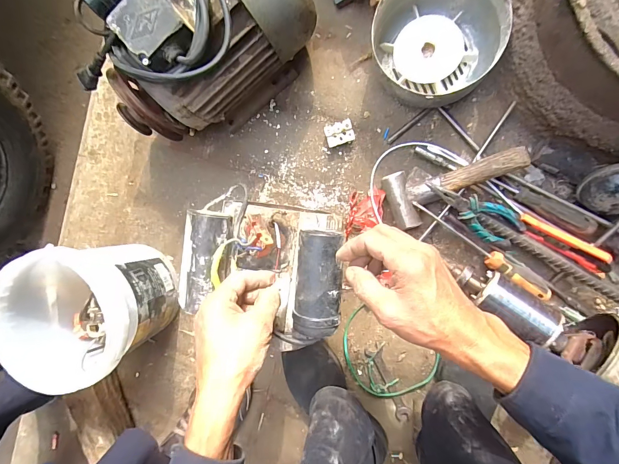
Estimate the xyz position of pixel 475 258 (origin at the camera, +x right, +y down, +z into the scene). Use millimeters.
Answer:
(275, 43, 548)

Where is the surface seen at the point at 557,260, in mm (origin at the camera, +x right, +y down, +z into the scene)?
(366, 42, 489)

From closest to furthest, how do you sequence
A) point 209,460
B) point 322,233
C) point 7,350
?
point 209,460 < point 322,233 < point 7,350

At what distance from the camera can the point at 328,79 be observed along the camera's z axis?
21.92 inches

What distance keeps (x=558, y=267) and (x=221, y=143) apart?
582 mm

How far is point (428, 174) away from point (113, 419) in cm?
73.3

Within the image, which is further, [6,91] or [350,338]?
[6,91]

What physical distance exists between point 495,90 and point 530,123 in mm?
75

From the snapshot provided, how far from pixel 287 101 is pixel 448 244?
367 mm

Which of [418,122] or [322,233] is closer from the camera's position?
[322,233]

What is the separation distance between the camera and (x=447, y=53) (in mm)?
504

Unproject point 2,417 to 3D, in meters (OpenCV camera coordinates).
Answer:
(-0.433, 0.262, 0.465)

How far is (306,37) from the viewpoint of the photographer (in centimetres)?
48.2

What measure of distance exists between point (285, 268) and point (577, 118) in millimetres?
442

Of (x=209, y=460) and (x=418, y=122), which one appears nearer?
(x=209, y=460)

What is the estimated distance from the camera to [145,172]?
625 mm

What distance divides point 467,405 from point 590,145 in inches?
15.50

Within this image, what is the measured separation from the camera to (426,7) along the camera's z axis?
515mm

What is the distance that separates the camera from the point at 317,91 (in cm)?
56.1

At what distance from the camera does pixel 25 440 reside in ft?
2.483

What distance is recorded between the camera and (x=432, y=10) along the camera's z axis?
1.704 ft

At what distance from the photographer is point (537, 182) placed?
512mm

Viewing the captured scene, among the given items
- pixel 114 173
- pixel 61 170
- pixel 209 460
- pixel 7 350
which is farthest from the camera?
pixel 61 170
